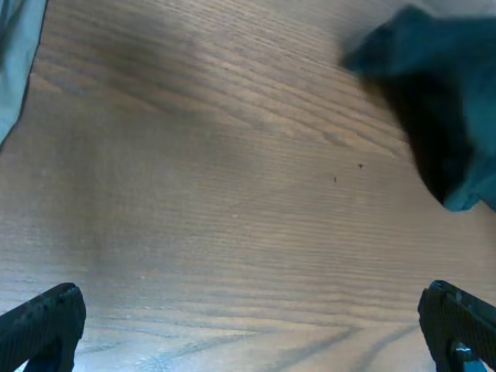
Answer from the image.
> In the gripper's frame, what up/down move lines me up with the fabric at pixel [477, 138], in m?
For the arm to point straight at the fabric at pixel [477, 138], its up/down shift in the gripper's own frame is 0.061 metres down.
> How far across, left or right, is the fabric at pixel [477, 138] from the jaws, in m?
For the fabric at pixel [477, 138]: 0.239 metres to the right.
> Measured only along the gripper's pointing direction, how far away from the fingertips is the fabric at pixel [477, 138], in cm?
I'd say 28.7 centimetres.
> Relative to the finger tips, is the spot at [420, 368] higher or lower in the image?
In the image, the spot at [420, 368] appears lower than the finger tips.
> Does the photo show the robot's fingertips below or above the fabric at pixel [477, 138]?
The robot's fingertips appear below the fabric at pixel [477, 138] in the photo.
